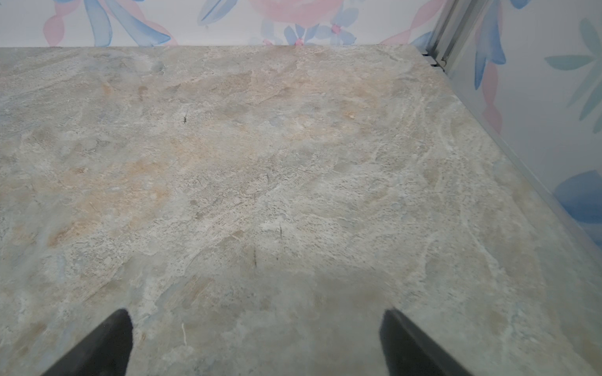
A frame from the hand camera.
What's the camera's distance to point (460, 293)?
18.6 centimetres
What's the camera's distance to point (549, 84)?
30.1 centimetres
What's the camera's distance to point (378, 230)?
20.6 centimetres
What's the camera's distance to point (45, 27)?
32.4 centimetres
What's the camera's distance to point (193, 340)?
15.0 centimetres
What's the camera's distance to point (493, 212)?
22.8 centimetres
